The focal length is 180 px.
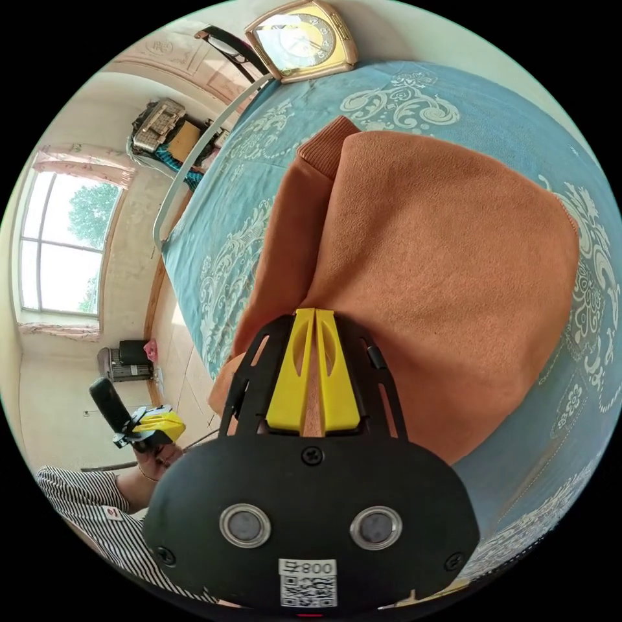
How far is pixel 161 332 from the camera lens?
2.760 metres

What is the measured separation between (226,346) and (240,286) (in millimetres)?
146

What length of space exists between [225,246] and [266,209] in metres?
0.159

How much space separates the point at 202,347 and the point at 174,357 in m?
2.633

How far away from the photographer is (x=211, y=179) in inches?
21.88

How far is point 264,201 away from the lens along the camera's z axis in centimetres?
37.4

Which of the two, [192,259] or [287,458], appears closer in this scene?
[287,458]

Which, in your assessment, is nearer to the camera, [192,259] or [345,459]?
[345,459]

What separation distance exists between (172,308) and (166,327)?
492 millimetres

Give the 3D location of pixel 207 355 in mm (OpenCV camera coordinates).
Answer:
(-289, 105, 436)

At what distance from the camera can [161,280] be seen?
2845mm

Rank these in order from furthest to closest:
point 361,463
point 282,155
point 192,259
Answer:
point 192,259 → point 282,155 → point 361,463

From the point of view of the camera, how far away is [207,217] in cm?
52.2

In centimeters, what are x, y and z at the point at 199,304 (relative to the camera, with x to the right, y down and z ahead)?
(-34.2, -3.5, 48.1)

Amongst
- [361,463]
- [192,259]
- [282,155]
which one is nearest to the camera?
[361,463]

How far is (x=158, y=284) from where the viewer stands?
282.7 centimetres

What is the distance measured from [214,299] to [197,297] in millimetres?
112

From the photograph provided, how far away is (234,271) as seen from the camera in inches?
15.77

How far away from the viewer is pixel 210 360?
427 mm

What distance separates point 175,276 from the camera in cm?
62.4

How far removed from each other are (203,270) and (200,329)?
0.592 feet

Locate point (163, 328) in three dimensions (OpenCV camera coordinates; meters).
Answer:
(-2.774, 0.214, 2.660)
